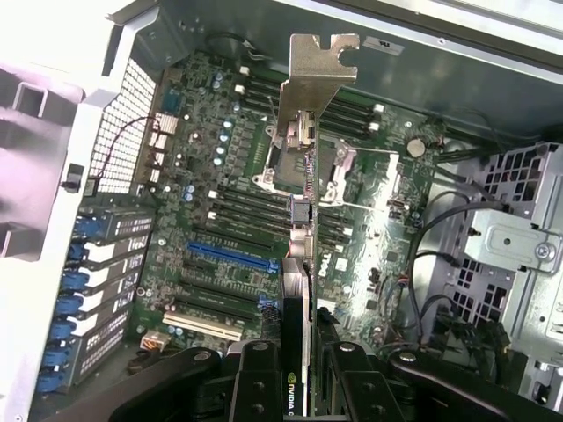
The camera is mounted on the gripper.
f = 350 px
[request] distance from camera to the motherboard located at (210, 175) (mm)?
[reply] 378 millimetres.
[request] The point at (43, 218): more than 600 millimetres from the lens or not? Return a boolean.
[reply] false
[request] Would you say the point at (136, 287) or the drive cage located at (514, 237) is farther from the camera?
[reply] It would be the point at (136, 287).
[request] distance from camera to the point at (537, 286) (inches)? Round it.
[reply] 12 inches.
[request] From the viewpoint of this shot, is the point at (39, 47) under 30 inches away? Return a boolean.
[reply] true
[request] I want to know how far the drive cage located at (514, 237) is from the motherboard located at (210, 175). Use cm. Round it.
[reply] The distance is about 30 centimetres.
